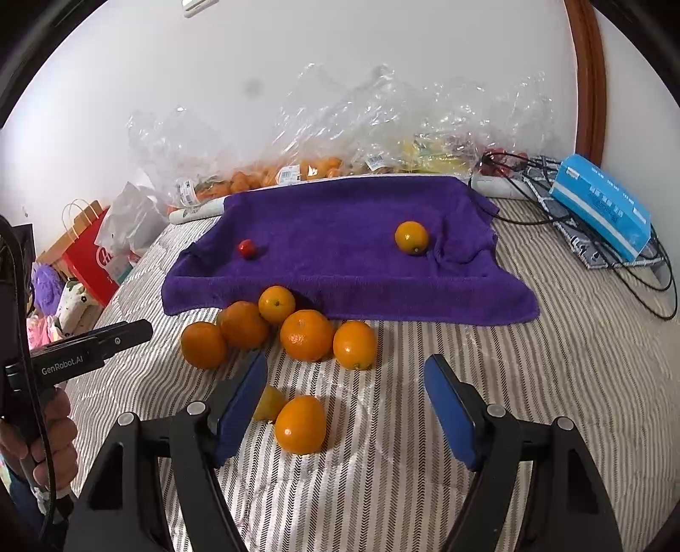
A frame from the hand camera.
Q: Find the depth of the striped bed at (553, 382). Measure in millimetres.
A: about 143 mm
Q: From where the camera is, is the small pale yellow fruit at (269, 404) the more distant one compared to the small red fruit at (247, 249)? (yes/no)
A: no
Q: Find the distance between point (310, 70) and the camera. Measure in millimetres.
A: about 324 mm
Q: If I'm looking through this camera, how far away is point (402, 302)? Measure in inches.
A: about 8.0 in
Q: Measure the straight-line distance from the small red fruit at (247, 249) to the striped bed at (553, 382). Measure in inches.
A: about 13.3 in
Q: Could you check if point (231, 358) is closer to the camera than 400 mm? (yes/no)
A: yes
